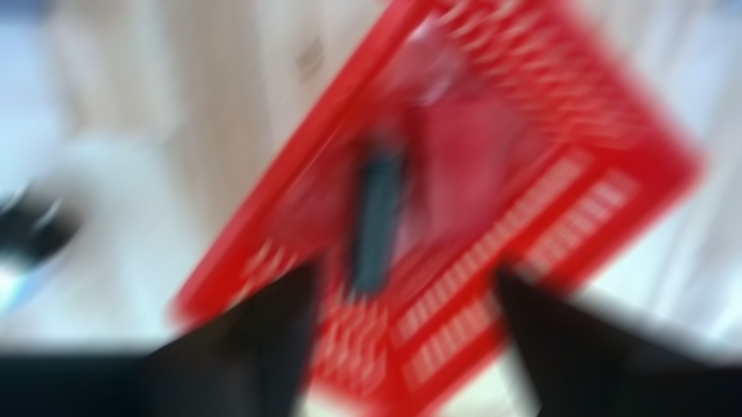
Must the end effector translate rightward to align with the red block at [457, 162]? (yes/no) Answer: Yes.
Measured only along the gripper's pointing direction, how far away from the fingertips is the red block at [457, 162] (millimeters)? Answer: 57 millimeters.
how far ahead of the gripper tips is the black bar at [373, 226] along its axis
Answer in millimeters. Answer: 35 millimeters.
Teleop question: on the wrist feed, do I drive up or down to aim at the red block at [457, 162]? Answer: Up.
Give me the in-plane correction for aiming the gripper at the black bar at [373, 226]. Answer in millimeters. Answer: Left by 10 millimeters, then up by 0 millimeters.
